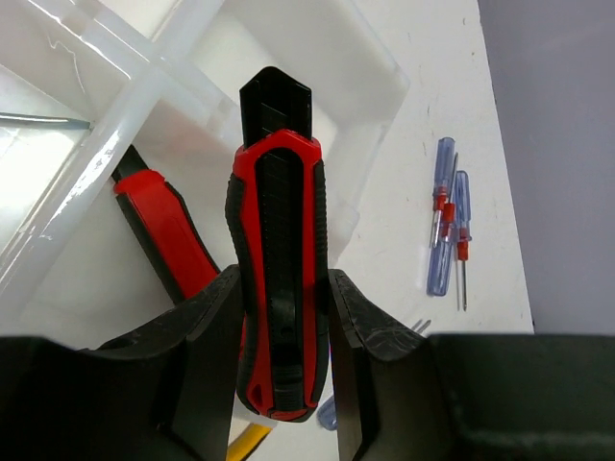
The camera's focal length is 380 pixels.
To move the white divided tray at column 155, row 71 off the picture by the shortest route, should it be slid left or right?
Left
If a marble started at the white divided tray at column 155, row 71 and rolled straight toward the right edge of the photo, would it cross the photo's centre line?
Yes
